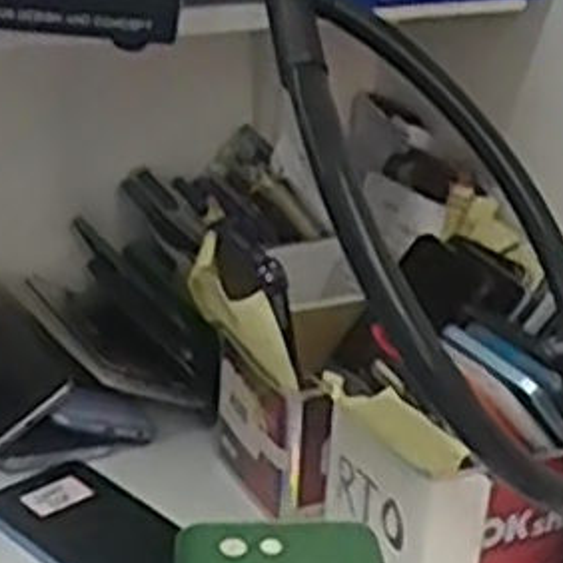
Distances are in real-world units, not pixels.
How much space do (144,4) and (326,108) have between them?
13.3 centimetres

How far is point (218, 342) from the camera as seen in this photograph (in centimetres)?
78.2

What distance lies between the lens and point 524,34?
79.8 cm

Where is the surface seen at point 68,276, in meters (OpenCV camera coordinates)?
(-0.162, -0.004, 0.970)

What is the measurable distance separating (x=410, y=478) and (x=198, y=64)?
0.321 meters

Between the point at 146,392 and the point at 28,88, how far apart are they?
0.661 feet

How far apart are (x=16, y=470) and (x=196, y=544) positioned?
24.1 cm

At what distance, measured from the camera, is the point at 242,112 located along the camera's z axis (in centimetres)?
90.9

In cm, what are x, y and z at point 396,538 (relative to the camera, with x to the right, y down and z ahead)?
(6.0, 13.4, 67.0)

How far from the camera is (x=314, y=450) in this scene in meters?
0.719

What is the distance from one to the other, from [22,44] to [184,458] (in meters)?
0.279

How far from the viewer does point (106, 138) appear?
84.5 centimetres

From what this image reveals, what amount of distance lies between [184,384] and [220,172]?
0.655 feet

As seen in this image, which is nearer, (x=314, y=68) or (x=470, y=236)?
(x=314, y=68)

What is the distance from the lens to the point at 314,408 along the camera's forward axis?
71.0 centimetres

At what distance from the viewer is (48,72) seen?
0.726 metres

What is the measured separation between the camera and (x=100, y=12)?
2.067ft

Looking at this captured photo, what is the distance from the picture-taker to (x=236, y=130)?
0.921m

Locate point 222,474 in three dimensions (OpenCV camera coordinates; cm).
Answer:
(-3.7, 12.0, 79.5)
